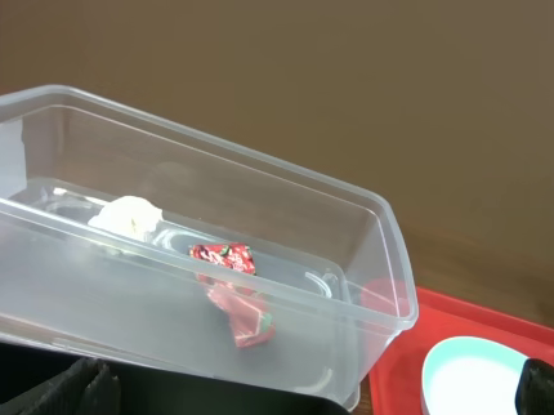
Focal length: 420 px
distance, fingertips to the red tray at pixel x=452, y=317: 39.3 centimetres
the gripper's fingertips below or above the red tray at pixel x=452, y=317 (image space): below
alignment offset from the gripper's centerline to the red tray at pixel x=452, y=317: right 14.7 centimetres, then down 21.0 centimetres
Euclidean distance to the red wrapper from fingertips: 16.1 centimetres
